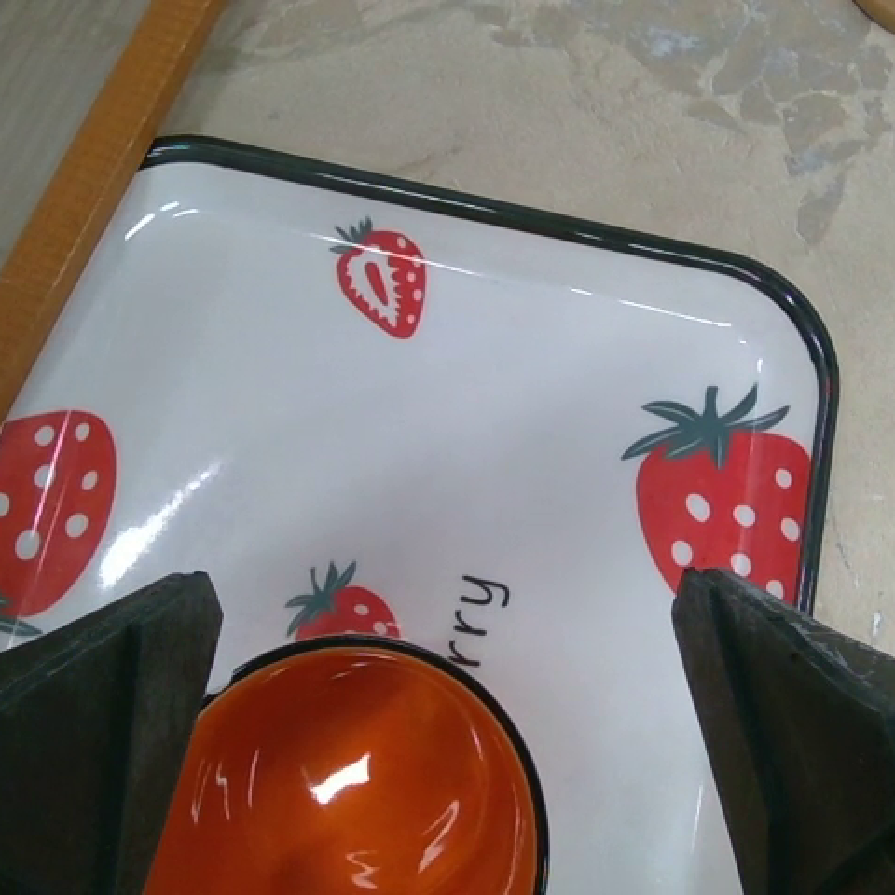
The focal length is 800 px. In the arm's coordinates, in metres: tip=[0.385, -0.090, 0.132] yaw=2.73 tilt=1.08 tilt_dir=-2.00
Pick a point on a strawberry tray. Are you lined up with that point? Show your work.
Strawberry tray: pixel (437, 409)
Going straight down, the gripper lands at: (451, 619)
Gap right in the picture ≈ -0.005 m
Gap up in the picture ≈ 0.070 m
Picture right, in the arm's axes = (cos(yaw), sin(yaw)) = (cos(2.73), sin(2.73)) = (-0.916, 0.400)
Picture up, in the arm's axes = (-sin(yaw), cos(yaw)) = (-0.400, -0.916)
Move = gap right * picture right + gap up * picture up = -0.005 * (-0.916, 0.400) + 0.070 * (-0.400, -0.916) = (-0.023, -0.066) m
New position = tip + move = (0.385, -0.090) + (-0.023, -0.066) = (0.362, -0.156) m
Distance to move = sqrt((-0.023)^2 + (-0.066)^2) = 0.070 m
Lined up (within 0.02 m)? 0.070 >= 0.02, so no
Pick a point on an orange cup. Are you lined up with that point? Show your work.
Orange cup: pixel (338, 812)
Going straight down, the gripper lands at: (451, 619)
Gap right in the picture ≈ -0.029 m
Gap up in the picture ≈ -0.053 m
Picture right, in the arm's axes = (cos(yaw), sin(yaw)) = (cos(2.73), sin(2.73)) = (-0.916, 0.400)
Picture up, in the arm's axes = (-sin(yaw), cos(yaw)) = (-0.400, -0.916)
Move = gap right * picture right + gap up * picture up = -0.029 * (-0.916, 0.400) + (-0.053) * (-0.400, -0.916) = (0.048, 0.037) m
New position = tip + move = (0.385, -0.090) + (0.048, 0.037) = (0.433, -0.053) m
Distance to move = sqrt(0.048^2 + 0.037^2) = 0.061 m
Lined up (within 0.02 m)? 0.061 >= 0.02, so no
